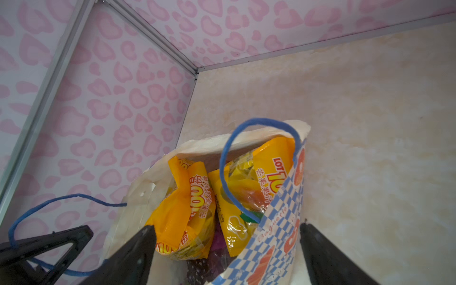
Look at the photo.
Is the bag at x=263, y=263 less than 3 inches from the gripper's fingertips?
Options: No | Yes
No
If the gripper moves 6 inches in the direction it points, is it still short of the yellow-orange snack packet at x=181, y=219, or not?
Options: No | Yes
No
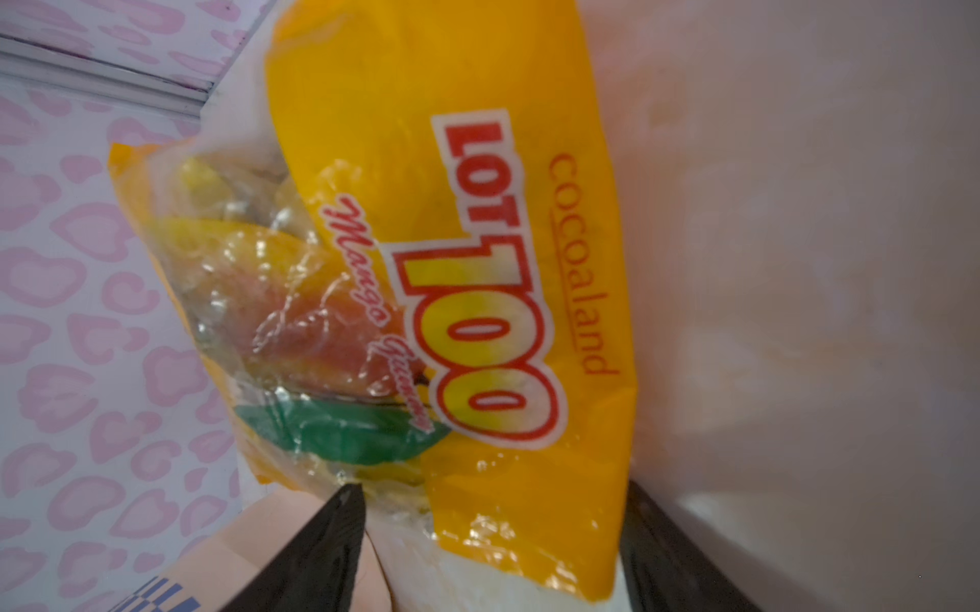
Is the yellow-orange snack packet at x=396, y=285 less than 4 inches from the gripper's fingertips?
Options: Yes | No
Yes
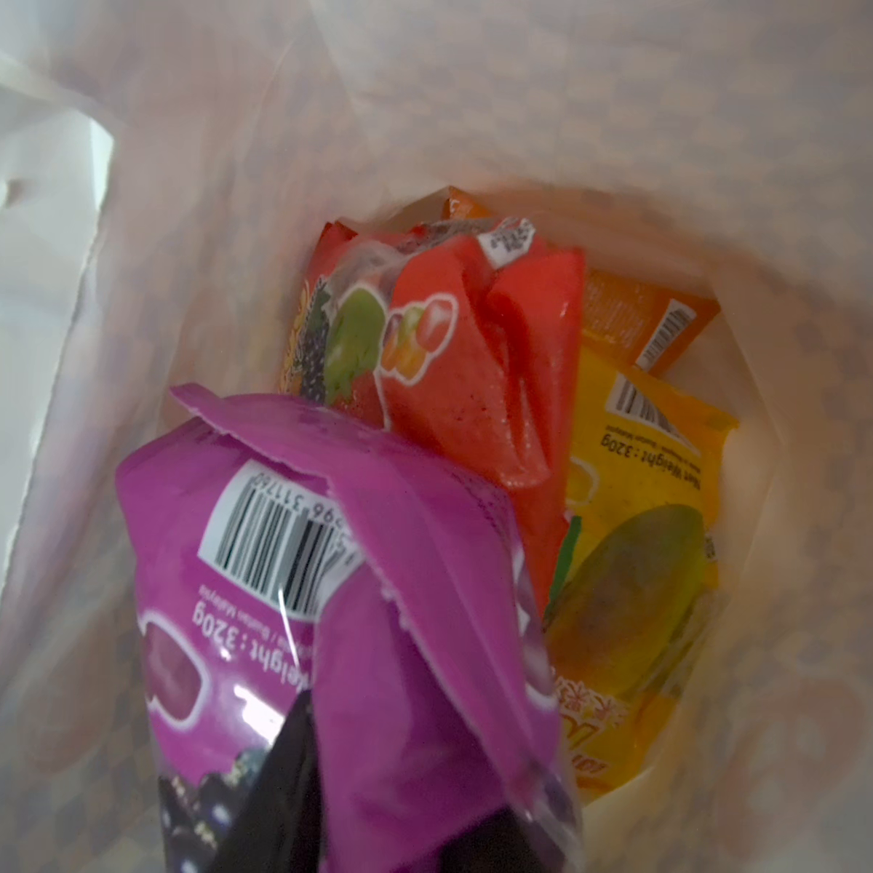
Is the yellow packet at x=627, y=616 less than 11 inches from the gripper's fingertips?
Options: Yes | No
Yes
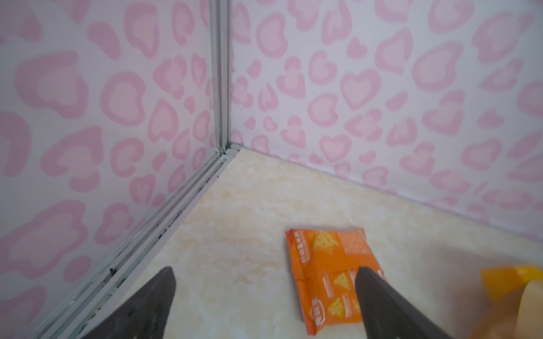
Is the orange snack at x=329, y=256 less than 5 inches from the gripper's fingertips?
Options: No | Yes
No
